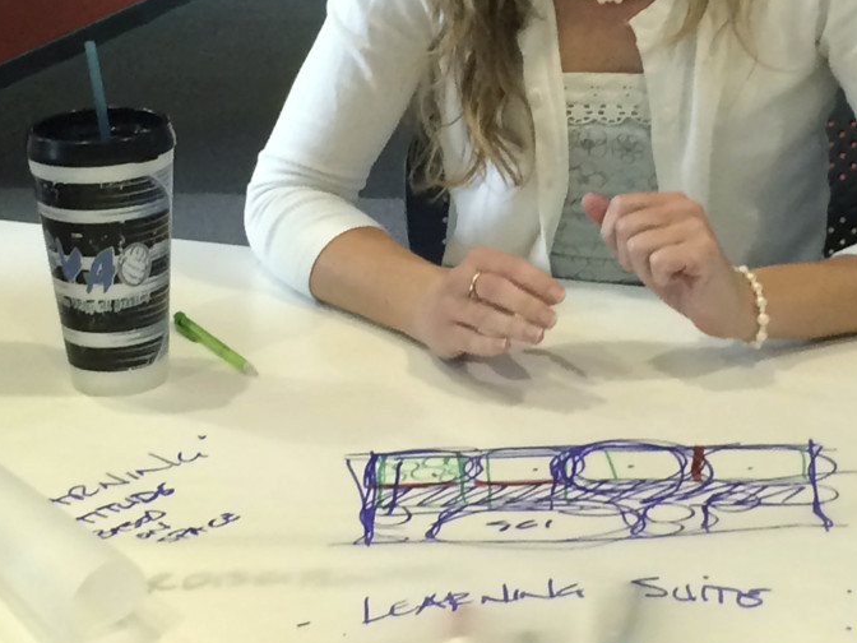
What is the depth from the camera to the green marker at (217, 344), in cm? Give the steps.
Edges: (173, 316), (252, 374)
True size across the view ≈ 6.5 cm
Size in pixels = √((252 − 173)² + (374 − 316)²) = 98 px
Focal length ≈ 1800 px
Depth = focal length × true size / size in pixels = 1800 × 6.5 / 98 = 119.4 cm
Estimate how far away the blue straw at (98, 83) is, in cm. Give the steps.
Edges: (89, 40), (106, 140)
True size across the view ≈ 5.8 cm
Size in pixels = √((106 − 89)² + (140 − 40)²) = 101 px
Depth = focal length × true size / size in pixels = 1800 × 5.8 / 101 = 103.4 cm
